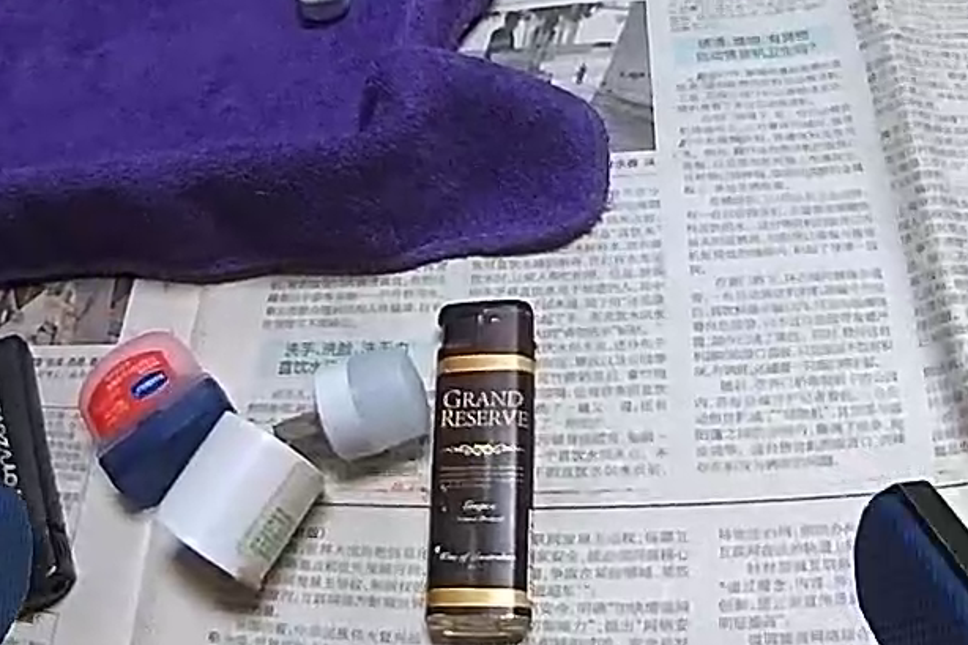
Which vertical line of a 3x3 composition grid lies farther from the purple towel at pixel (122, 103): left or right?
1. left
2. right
2
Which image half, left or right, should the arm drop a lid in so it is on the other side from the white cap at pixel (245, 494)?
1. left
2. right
2
